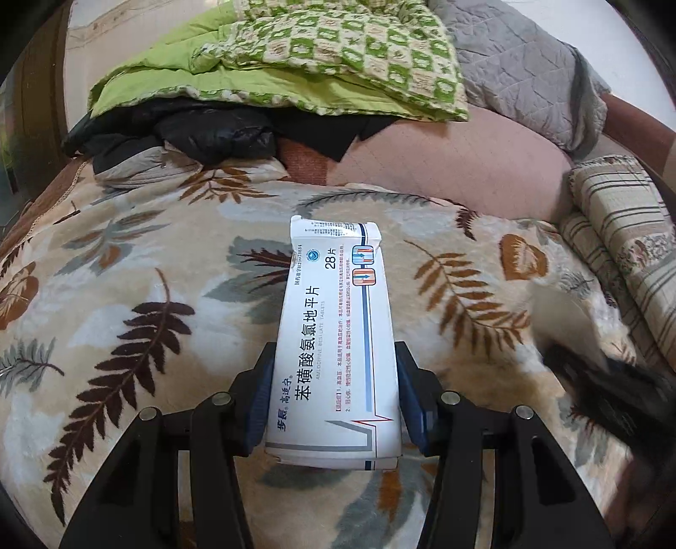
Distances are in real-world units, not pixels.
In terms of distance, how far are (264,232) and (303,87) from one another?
0.25 m

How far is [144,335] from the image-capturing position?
0.16 m

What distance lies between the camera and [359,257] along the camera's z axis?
0.13m

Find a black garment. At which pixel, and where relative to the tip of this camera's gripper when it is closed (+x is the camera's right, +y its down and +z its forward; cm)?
[203,131], offset (-18.3, -24.0, 15.0)

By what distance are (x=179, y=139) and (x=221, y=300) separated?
0.857 feet

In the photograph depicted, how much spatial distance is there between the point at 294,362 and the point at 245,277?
0.476 ft

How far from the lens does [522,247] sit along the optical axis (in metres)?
0.35

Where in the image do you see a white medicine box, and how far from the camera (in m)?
[333, 329], 0.109 m

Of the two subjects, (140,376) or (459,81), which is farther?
(459,81)

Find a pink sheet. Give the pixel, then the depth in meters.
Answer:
[443,164], 0.399 meters

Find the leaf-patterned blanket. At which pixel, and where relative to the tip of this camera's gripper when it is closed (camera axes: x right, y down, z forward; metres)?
(127, 296), offset (-0.182, -0.021, 0.042)

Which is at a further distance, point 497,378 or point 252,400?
point 497,378

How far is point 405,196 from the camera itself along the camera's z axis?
1.276 feet

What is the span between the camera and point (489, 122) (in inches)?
15.27

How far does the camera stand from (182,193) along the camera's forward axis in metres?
0.30

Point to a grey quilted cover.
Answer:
[519, 72]

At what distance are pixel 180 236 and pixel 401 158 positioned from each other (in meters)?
0.36

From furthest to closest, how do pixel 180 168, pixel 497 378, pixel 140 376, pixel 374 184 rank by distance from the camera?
pixel 374 184, pixel 180 168, pixel 497 378, pixel 140 376

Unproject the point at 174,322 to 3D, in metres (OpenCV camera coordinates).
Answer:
(-0.127, 0.032, 0.173)

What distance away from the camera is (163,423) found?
0.06 meters

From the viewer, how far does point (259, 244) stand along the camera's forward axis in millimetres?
261

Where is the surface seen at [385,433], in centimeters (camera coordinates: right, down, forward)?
(1.8, 5.5, 8.0)

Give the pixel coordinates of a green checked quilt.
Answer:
[338, 55]
